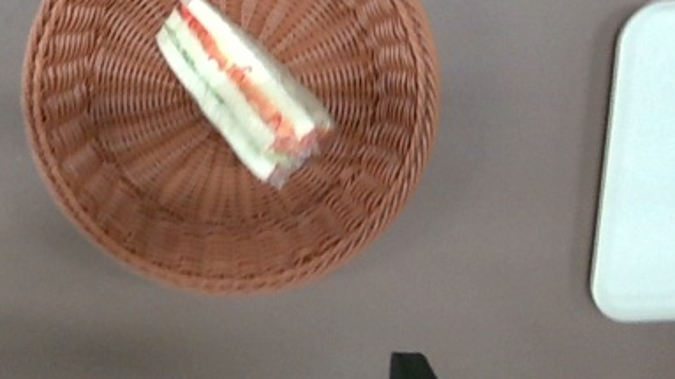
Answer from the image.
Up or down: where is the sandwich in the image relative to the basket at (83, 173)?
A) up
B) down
A)
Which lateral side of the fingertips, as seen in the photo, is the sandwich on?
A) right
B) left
A)
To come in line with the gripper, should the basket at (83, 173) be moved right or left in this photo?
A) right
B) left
A)
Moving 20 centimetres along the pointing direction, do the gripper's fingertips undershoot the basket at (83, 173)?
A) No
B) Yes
B)
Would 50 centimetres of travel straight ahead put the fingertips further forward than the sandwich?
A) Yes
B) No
A)
